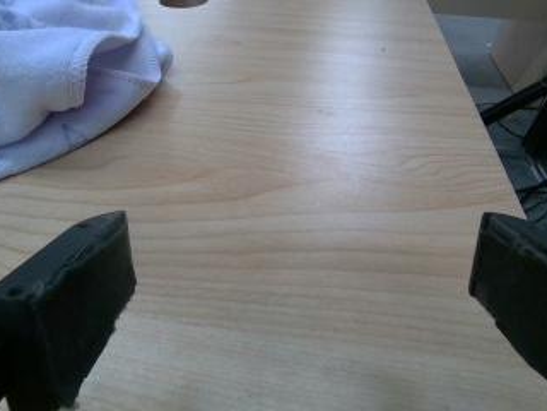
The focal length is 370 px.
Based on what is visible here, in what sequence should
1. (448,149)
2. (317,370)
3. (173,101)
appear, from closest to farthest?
1. (317,370)
2. (448,149)
3. (173,101)

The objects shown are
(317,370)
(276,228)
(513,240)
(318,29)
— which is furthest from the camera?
(318,29)

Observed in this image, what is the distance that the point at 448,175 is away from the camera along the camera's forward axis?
18.8 cm

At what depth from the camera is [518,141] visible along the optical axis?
4.412ft

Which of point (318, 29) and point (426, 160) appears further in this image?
point (318, 29)

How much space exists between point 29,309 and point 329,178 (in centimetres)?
14.5

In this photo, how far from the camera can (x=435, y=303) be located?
0.443 ft

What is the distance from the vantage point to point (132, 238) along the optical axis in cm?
15.3

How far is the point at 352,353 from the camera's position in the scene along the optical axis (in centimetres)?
12.1

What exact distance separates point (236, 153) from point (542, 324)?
153mm

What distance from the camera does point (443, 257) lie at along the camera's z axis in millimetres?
150

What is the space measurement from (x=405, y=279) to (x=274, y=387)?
6.4 centimetres

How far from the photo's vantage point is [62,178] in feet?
0.58

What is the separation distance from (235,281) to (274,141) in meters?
0.09

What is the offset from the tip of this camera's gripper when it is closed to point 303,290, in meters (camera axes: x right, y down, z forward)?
(0.003, 0.023, 0.025)

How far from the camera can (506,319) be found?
0.260ft

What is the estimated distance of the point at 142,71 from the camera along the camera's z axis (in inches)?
8.33

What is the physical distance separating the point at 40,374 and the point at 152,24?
1.091 feet

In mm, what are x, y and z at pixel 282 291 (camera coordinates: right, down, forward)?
(3, 32, 137)

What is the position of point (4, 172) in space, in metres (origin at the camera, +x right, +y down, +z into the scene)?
(-0.129, -0.016, 0.176)

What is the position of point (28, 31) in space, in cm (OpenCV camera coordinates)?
(-11.8, -8.3, 17.5)

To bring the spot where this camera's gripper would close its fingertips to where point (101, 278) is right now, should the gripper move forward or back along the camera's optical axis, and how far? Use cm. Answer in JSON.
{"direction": "back", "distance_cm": 3.7}

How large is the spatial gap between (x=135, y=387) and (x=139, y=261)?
4.9 centimetres

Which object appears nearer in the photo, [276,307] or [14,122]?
[276,307]

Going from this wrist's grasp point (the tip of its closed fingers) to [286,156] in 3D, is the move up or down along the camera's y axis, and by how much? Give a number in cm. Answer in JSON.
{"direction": "up", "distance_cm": 3.4}

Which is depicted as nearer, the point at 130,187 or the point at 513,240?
the point at 513,240

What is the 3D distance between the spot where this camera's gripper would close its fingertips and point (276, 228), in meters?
0.05
